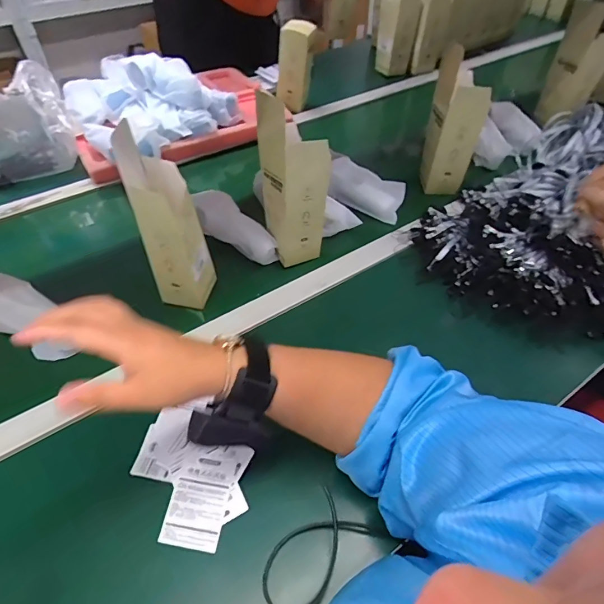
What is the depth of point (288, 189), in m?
0.526
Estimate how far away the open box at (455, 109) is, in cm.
69.2
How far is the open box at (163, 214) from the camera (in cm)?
50.0
